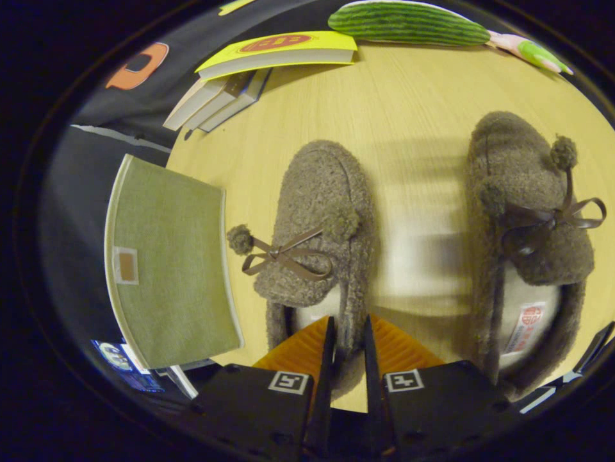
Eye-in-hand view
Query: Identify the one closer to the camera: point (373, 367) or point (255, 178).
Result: point (373, 367)
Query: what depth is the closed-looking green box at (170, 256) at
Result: 0.202 m
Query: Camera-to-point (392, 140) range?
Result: 0.172 m
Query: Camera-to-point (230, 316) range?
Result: 0.253 m
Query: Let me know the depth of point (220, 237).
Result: 0.276 m
